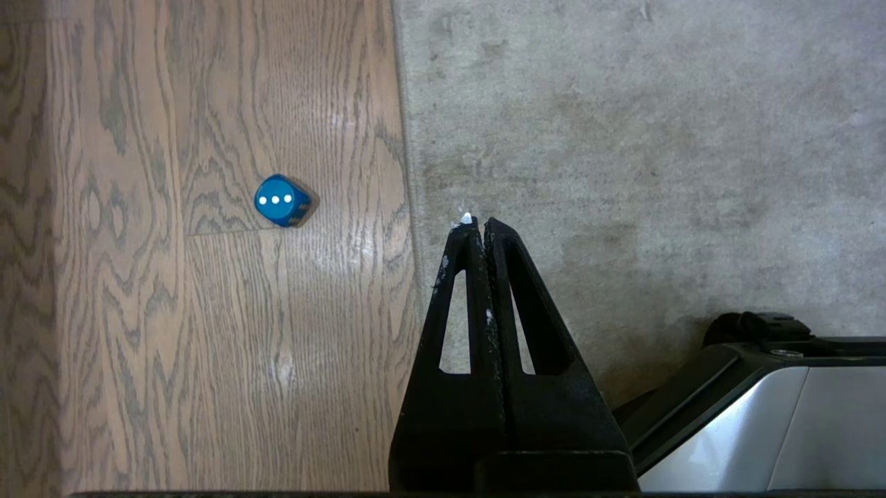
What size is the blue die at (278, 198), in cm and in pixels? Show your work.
True size ≈ 5.8 cm
Opposite edges: (261, 185), (301, 217)
Size in pixels = √((301 - 261)² + (217 - 185)²) = 51 px
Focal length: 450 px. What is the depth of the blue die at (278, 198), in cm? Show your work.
Depth = focal length × true size / size in pixels = 450 × 5.8 / 51 = 51.2 cm
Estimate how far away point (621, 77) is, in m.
0.558
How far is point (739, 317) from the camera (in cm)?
52.3
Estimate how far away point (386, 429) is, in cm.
57.0
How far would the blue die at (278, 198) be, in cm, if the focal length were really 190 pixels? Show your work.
Depth = focal length × true size / size in pixels = 190 × 5.8 / 51 = 21.6 cm
